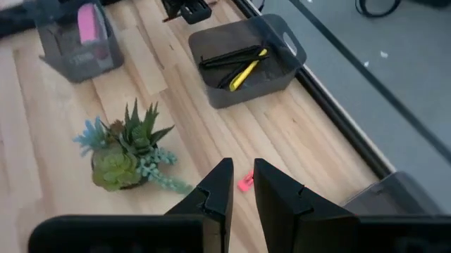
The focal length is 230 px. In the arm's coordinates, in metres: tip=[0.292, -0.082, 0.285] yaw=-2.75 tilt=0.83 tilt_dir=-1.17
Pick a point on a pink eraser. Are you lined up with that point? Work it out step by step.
Pink eraser: at (244, 182)
Going straight down, the gripper lands at: (230, 221)
Offset right in the picture ≈ 0.025 m
Offset up in the picture ≈ 0.064 m
Picture right, in the arm's axes = (cos(yaw), sin(yaw)) = (cos(-2.75), sin(-2.75)) = (-0.924, -0.382)
Picture up, in the arm's axes = (-sin(yaw), cos(yaw)) = (0.382, -0.924)
Move = offset right * picture right + offset up * picture up = 0.025 * (-0.924, -0.382) + 0.064 * (0.382, -0.924) = (0.001, -0.069) m
Goal = tip + move = (0.292, -0.082) + (0.001, -0.069) = (0.293, -0.151) m
Distance to move = sqrt(0.001^2 + (-0.069)^2) = 0.069 m
Lined up (within 0.02 m)? 0.069 >= 0.02, so no
